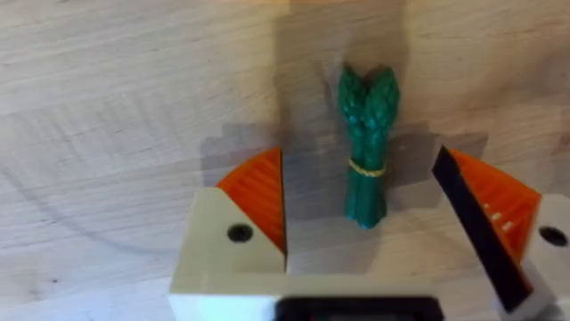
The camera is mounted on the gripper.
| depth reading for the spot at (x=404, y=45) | 12.8 centimeters. |
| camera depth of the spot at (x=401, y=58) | 13.1 centimeters. |
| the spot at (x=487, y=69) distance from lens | 13.7 centimeters. |
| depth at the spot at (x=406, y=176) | 16.3 centimeters. |
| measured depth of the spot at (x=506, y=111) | 15.0 centimeters. |
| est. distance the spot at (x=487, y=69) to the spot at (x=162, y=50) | 13.6 centimeters. |
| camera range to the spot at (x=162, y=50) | 11.9 centimeters. |
